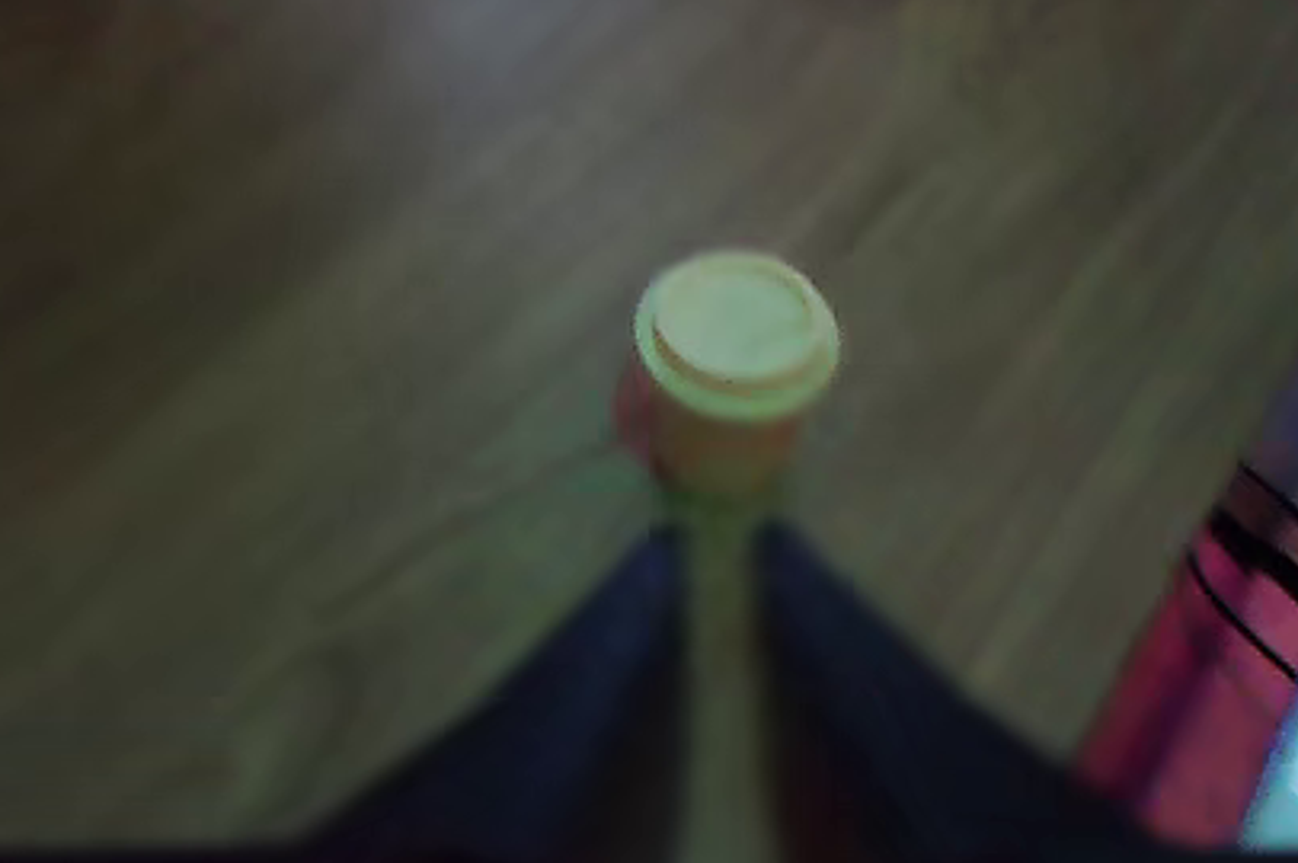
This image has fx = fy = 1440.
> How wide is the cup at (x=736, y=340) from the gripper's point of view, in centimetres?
My estimate is 3.4 cm.
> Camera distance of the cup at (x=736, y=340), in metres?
Depth: 0.256 m.
